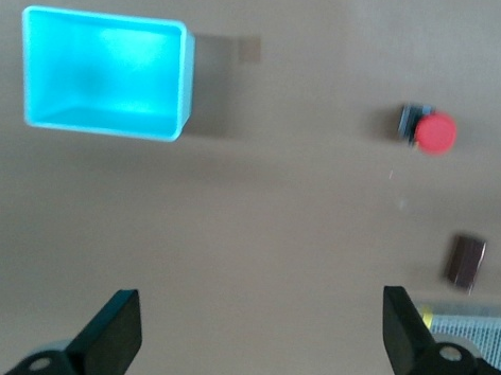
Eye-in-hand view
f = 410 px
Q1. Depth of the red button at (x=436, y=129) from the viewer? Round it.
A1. Close to 38 centimetres.

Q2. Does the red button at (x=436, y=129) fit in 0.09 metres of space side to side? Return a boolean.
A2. true

